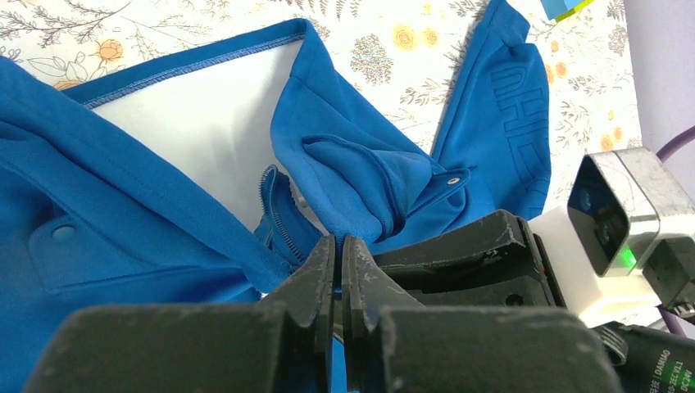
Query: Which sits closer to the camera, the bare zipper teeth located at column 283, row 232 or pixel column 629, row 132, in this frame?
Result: The bare zipper teeth located at column 283, row 232
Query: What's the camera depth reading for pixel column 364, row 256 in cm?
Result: 11.3 centimeters
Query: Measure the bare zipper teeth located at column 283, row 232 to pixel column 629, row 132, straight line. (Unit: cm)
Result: 66.8 centimeters
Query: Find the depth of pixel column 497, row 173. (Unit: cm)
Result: 49.4 centimeters
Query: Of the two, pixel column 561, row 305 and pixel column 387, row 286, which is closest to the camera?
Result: Pixel column 387, row 286
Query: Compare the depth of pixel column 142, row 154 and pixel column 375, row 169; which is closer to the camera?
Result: Pixel column 142, row 154
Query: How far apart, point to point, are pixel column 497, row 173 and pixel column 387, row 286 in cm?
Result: 45.5 centimeters
